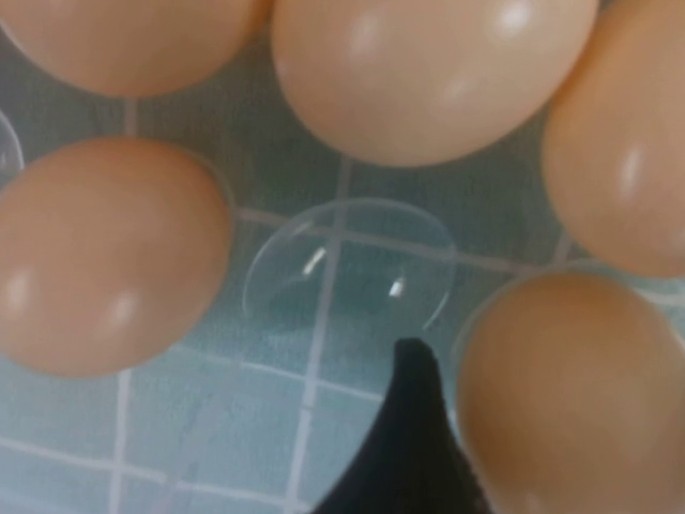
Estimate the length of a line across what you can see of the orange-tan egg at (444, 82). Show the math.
Physical size ≈ 4.2 cm
Edge pixels: (280, 82), (560, 82)
Size in the image = 560 − 280 = 280 px
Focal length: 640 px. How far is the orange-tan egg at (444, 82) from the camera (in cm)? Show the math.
Depth = focal length × physical size ÷ size in the image = 640 × 4.2 ÷ 280 = 9.6 cm
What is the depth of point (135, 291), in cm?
11.4
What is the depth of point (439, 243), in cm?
13.9
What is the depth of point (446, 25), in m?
0.09
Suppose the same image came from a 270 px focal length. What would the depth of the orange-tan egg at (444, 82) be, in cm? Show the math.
Depth = focal length × physical size ÷ size in the image = 270 × 4.2 ÷ 280 = 4.0 cm
